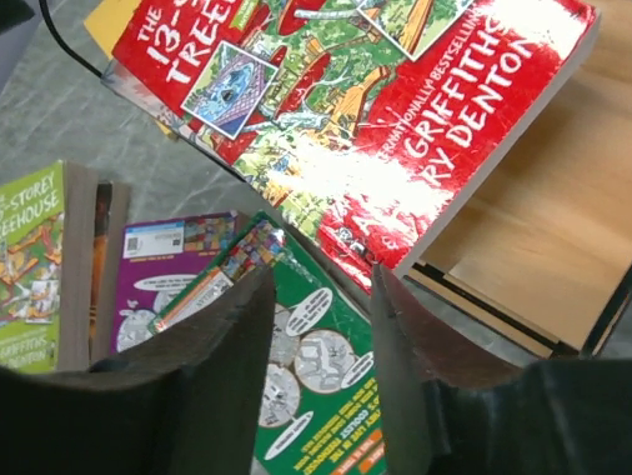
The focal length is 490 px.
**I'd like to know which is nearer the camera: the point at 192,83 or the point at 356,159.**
point at 356,159

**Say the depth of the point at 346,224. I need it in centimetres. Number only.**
19.4

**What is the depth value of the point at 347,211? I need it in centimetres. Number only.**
19.4

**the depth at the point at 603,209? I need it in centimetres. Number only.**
19.5

